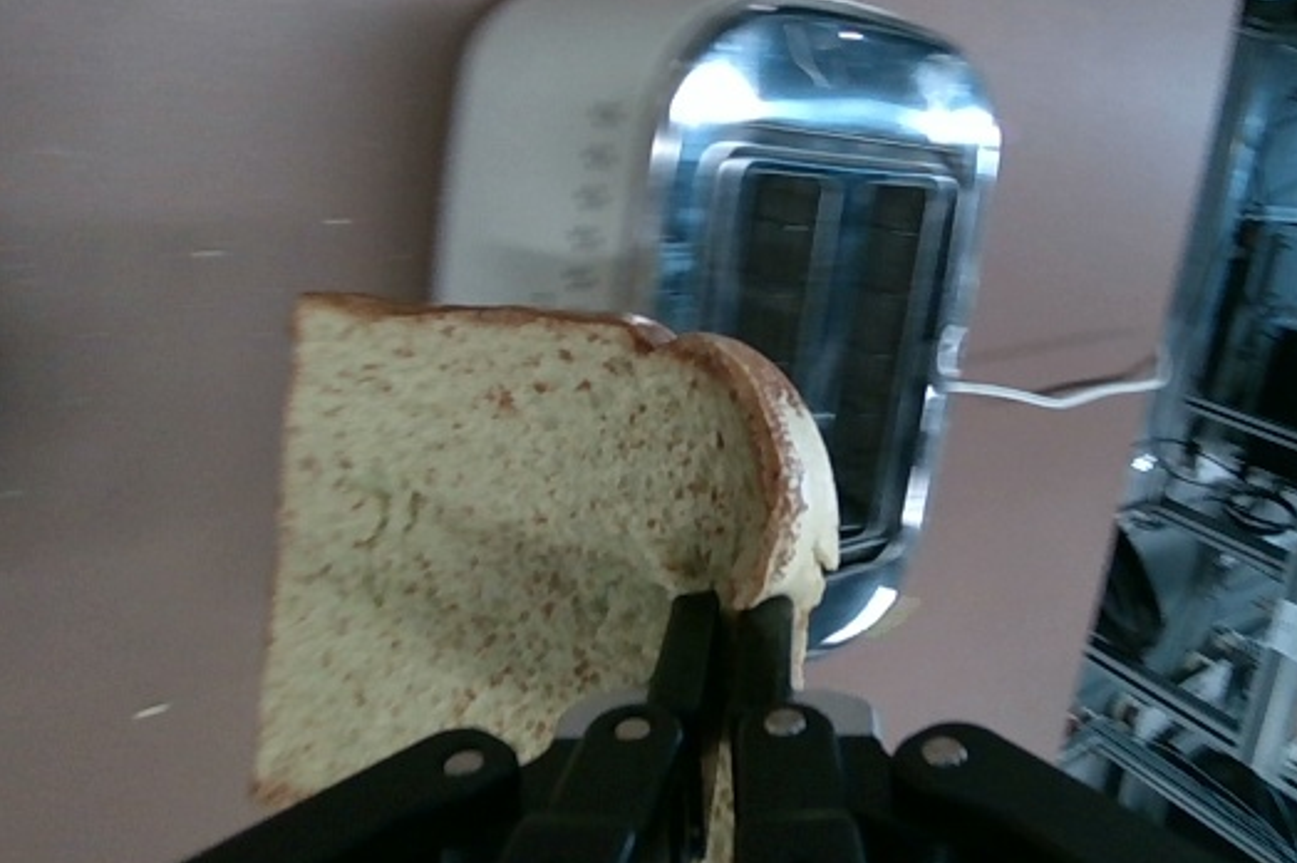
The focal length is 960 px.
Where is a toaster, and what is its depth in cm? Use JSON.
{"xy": [757, 167], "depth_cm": 29.9}
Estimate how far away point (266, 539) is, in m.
0.405
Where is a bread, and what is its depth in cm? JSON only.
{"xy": [509, 479], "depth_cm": 16.9}
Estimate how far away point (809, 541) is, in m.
0.155
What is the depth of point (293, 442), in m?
0.178
